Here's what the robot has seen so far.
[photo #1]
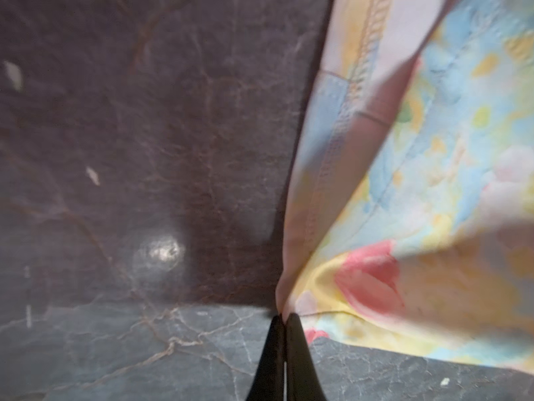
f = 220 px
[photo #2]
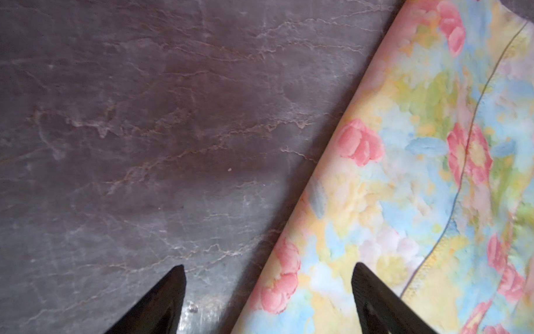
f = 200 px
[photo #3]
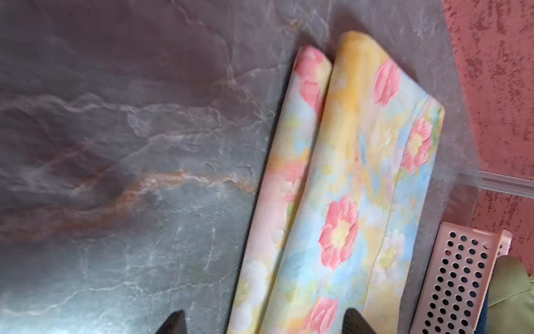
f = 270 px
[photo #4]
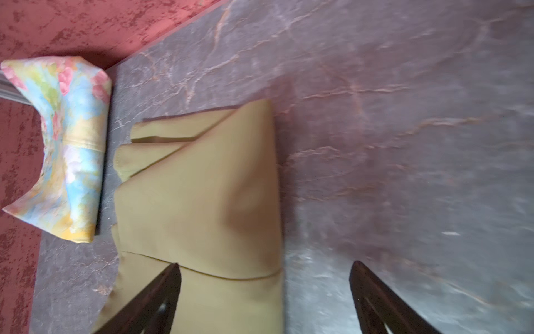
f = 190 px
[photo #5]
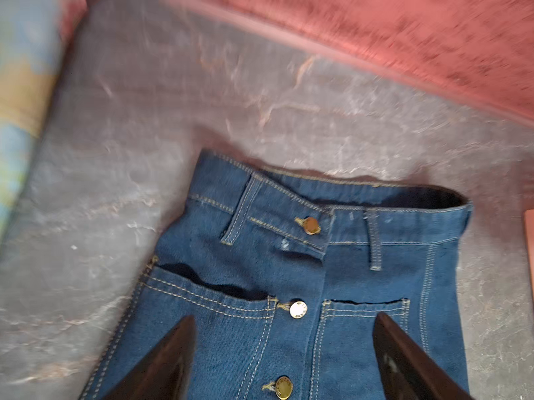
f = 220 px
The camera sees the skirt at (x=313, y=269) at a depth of 22.7 centimetres.
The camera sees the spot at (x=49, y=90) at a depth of 18.0 centimetres.
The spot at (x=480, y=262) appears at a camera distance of 32.5 centimetres.
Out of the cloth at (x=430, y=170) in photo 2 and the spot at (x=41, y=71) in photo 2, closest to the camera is the spot at (x=41, y=71) in photo 2.
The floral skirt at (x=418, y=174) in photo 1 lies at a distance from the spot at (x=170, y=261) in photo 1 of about 9.9 centimetres.
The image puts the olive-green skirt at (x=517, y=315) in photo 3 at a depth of 43.7 centimetres.
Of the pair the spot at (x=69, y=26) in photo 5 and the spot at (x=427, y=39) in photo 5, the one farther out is the spot at (x=427, y=39) in photo 5.
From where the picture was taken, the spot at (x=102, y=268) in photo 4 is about 25.0 centimetres away.
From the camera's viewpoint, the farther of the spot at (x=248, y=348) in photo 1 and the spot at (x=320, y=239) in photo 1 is the spot at (x=248, y=348) in photo 1.
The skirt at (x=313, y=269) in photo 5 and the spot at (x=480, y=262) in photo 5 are 30.2 centimetres apart.
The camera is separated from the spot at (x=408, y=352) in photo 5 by 6.9 centimetres.
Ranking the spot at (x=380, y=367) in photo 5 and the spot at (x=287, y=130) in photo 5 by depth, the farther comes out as the spot at (x=287, y=130) in photo 5.
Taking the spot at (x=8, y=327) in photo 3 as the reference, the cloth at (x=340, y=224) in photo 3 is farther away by 8.8 centimetres.
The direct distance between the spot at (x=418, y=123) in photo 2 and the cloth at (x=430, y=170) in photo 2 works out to 3.5 centimetres.
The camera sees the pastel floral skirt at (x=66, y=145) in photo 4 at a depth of 25.3 centimetres.
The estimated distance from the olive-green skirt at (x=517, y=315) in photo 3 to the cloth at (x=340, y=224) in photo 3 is 48.4 centimetres.
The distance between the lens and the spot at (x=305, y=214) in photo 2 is 13.1 centimetres.
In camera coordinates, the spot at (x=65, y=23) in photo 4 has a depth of 25.6 centimetres.
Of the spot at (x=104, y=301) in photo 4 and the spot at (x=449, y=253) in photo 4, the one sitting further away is the spot at (x=104, y=301) in photo 4.
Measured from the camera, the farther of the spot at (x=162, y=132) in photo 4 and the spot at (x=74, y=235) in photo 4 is the spot at (x=74, y=235) in photo 4.
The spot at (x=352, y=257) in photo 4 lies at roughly 12.1 centimetres from the camera.
